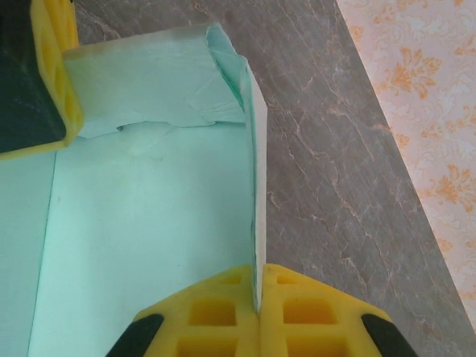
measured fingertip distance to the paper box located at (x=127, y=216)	68 millimetres
